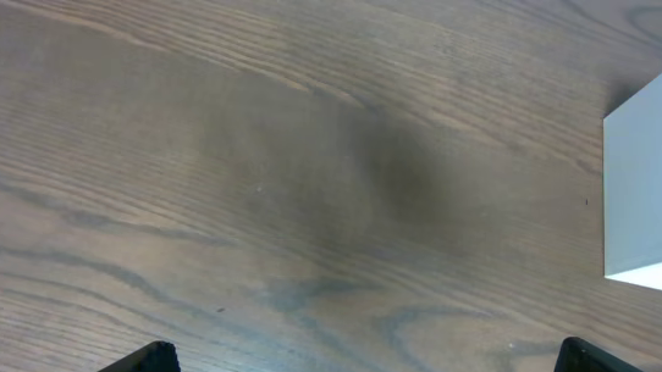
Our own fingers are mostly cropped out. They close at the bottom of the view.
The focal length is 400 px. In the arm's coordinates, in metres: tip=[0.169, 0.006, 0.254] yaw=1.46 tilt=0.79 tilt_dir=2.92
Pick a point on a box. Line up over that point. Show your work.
Box: at (652, 135)
Spot straight below the gripper: (322, 354)
Offset right in the image ≈ 0.295 m
Offset up in the image ≈ 0.195 m
Image right, in the arm's axes = (cos(yaw), sin(yaw)) = (cos(1.46), sin(1.46)) = (0.111, 0.994)
Image up, in the arm's axes = (-sin(yaw), cos(yaw)) = (-0.994, 0.111)
Move = offset right · image right + offset up · image up = 0.295 · (0.111, 0.994) + 0.195 · (-0.994, 0.111) = (-0.161, 0.315) m
Goal = tip + move = (0.169, 0.006) + (-0.161, 0.315) = (0.008, 0.321) m
Length of the move = √((-0.161)² + 0.315²) = 0.354 m
Already lined up (within 0.02 m)? 0.354 ≥ 0.02, so no
